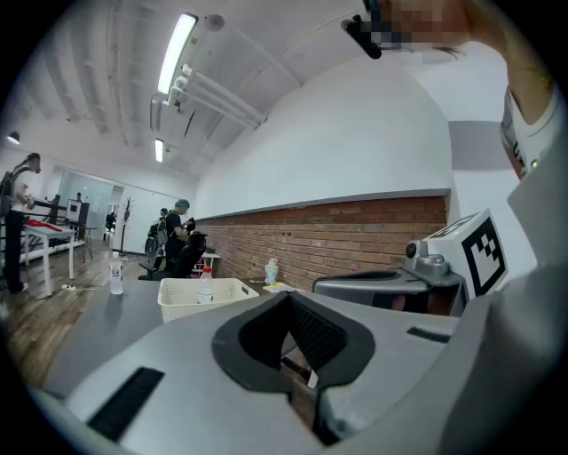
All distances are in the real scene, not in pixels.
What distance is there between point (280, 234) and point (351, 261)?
2.158 ft

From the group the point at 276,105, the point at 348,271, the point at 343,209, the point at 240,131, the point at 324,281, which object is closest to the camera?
the point at 324,281

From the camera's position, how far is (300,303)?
3.62 inches

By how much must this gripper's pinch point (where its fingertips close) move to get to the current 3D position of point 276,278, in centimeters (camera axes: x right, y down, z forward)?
(-8.2, 39.1, 97.7)

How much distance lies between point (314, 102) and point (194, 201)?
4.673 metres

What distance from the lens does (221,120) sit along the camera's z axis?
6.628 ft

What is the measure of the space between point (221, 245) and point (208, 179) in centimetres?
224.2

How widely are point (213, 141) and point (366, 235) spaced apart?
3.507 meters

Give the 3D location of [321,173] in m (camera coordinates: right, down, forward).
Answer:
(0.256, -0.367, 0.889)

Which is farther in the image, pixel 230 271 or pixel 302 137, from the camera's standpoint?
pixel 230 271

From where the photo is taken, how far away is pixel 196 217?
11.159ft

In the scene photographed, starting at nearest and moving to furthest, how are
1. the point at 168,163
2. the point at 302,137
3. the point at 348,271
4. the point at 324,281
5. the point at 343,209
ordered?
the point at 324,281, the point at 348,271, the point at 343,209, the point at 302,137, the point at 168,163

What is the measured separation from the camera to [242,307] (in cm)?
8.0

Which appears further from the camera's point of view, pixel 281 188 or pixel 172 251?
pixel 172 251

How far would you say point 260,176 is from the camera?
4.644 feet

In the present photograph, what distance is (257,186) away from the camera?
141.0cm

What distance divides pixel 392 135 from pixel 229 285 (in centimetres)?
127.1

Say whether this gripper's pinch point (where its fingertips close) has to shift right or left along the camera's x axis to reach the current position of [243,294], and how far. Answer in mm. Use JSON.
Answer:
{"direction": "left", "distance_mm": 206}

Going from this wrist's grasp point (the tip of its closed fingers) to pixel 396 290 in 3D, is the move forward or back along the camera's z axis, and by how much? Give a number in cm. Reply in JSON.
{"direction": "back", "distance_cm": 2.6}

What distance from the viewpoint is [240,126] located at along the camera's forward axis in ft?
7.103

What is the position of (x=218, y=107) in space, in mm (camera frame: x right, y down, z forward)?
(-908, -1615, 1369)

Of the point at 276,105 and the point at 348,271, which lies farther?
the point at 276,105

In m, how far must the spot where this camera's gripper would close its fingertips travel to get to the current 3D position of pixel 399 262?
0.798

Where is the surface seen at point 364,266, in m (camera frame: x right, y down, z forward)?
(0.475, 0.242, 0.723)

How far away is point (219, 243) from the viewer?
219.0 centimetres

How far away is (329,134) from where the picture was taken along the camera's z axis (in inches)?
34.97

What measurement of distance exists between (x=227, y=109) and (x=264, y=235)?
186.9cm
